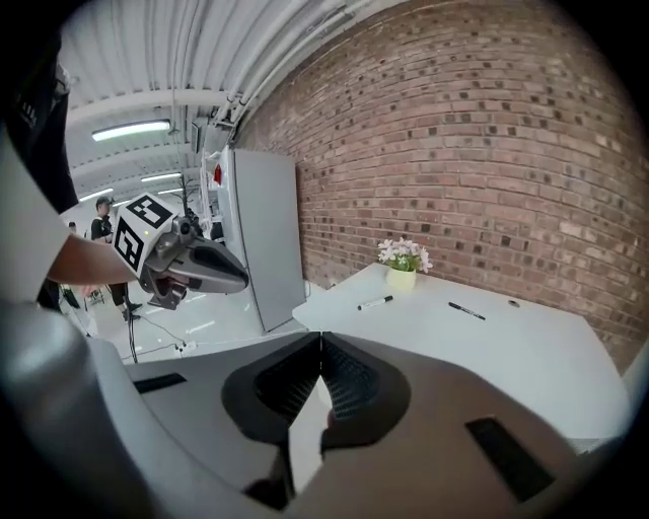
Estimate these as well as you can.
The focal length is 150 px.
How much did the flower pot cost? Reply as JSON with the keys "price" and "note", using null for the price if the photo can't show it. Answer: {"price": null, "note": "The photo doesn't show what the flower pot cost."}
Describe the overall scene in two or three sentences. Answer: A wrist or hand-held gripper camera looks out over a white table beside a brick wall, with a flowering plant and a couple of pens or markers on the table. Another gripper with black-and-white square patterns on a white block is at the left, near a tall grey cabinet. People stand in the bright room behind, under ceiling lights and exposed pipes.
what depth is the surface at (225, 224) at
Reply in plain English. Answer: The surface at (225, 224) sits about 115.8 cm away.
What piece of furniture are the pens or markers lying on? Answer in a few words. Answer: The white table
